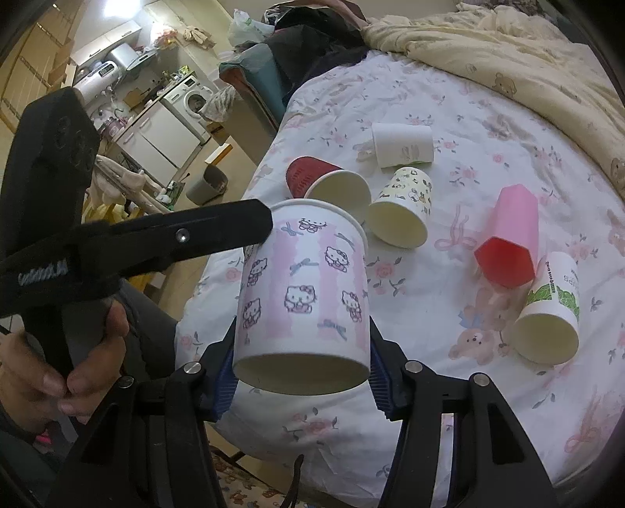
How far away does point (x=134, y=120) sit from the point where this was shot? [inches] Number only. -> 65.0
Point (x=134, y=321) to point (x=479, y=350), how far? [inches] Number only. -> 14.7
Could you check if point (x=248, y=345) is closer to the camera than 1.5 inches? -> no
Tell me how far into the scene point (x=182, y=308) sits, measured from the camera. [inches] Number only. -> 46.2
